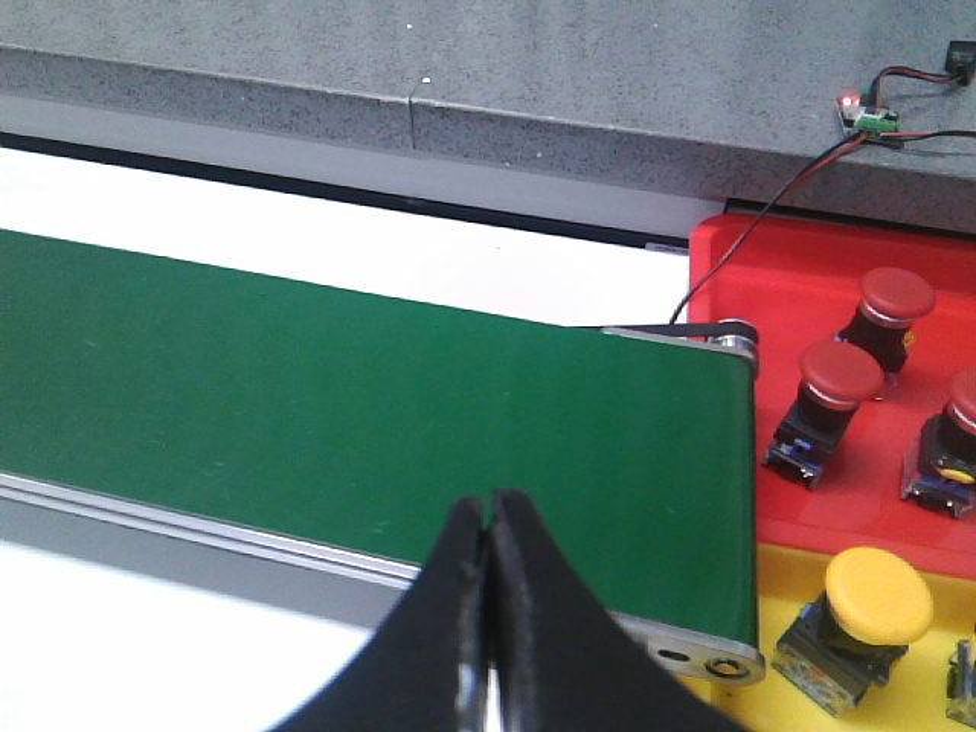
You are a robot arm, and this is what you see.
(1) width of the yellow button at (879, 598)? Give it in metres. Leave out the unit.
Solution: 0.037
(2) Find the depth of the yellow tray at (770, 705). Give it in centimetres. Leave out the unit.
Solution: 32.6
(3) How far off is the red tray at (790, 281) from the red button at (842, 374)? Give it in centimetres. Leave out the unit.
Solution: 17.4
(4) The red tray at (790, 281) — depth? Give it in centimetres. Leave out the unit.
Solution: 51.6
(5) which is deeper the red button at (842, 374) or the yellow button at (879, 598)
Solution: red button
